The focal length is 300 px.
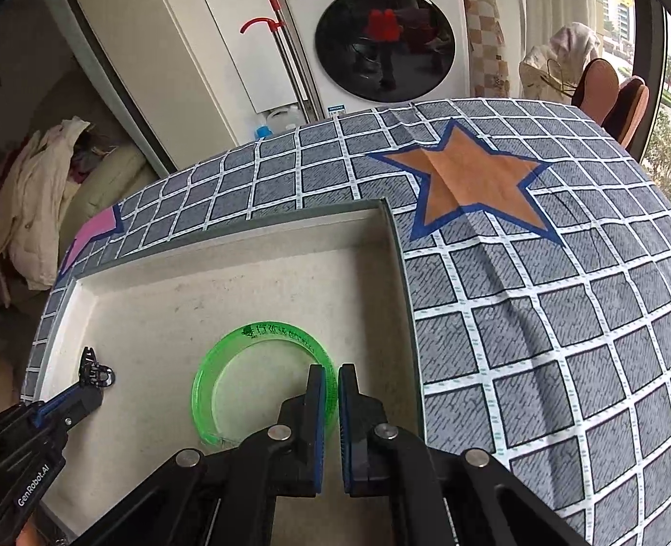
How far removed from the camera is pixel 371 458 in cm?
6.5

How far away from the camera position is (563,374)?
0.349 ft

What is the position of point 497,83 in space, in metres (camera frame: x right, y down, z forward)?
(0.662, -0.797, 0.901)

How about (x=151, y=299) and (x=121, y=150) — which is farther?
(x=121, y=150)

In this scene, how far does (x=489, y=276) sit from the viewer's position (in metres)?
0.151

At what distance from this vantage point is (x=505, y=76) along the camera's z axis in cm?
86.9

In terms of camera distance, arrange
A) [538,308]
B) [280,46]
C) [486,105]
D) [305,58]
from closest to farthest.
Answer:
[538,308] → [486,105] → [280,46] → [305,58]

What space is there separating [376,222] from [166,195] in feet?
0.864

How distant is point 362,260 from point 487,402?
0.102m

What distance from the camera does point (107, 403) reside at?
0.500 feet

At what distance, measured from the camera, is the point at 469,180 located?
0.198m

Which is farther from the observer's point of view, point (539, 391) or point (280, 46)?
point (280, 46)

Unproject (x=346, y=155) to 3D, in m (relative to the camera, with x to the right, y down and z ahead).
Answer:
(0.010, -0.104, 0.247)

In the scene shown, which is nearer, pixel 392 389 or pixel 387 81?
pixel 392 389

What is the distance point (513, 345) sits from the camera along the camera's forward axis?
12.5cm

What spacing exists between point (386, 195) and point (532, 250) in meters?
0.107

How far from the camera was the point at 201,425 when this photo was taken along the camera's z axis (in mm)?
123

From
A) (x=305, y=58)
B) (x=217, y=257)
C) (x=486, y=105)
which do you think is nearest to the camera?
(x=217, y=257)

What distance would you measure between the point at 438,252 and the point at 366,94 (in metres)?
1.059

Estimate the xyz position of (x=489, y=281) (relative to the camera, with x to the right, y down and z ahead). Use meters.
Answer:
(0.085, 0.003, 0.149)

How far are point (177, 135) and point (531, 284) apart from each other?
103.9cm

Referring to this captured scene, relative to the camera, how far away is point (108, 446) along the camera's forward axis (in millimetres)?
132

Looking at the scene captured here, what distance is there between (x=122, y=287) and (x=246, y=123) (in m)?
0.971
